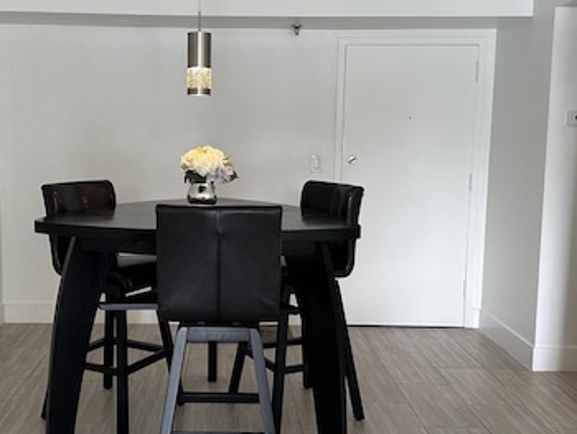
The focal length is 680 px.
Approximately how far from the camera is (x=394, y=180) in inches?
186

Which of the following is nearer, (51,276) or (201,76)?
(201,76)

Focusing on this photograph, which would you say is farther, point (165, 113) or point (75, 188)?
point (165, 113)

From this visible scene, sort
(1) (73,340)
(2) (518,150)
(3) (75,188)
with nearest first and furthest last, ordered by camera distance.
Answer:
(1) (73,340)
(3) (75,188)
(2) (518,150)

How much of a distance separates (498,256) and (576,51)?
138 centimetres

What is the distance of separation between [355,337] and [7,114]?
9.12 feet

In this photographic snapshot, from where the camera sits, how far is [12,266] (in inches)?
180

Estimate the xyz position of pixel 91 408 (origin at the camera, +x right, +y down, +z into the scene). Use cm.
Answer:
(-95, 92, 321)

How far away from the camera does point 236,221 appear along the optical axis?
2.20m

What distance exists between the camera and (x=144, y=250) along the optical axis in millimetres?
2539

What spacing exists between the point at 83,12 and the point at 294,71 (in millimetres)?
1432

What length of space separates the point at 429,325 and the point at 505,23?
207 cm

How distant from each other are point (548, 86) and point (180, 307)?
2.61 meters

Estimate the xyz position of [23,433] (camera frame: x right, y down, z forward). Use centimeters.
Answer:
(-117, 95, 291)

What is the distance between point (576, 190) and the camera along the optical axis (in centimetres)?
390

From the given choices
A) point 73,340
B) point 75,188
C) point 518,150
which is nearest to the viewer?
point 73,340

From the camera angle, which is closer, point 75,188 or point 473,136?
point 75,188

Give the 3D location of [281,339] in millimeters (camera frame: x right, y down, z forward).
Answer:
(-36, 527, 2937)

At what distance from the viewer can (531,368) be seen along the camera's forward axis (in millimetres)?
4015

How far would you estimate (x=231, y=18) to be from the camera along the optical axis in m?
4.24

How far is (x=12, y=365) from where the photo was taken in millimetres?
3759

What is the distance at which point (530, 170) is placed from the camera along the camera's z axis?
408 cm

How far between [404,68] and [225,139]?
130 cm
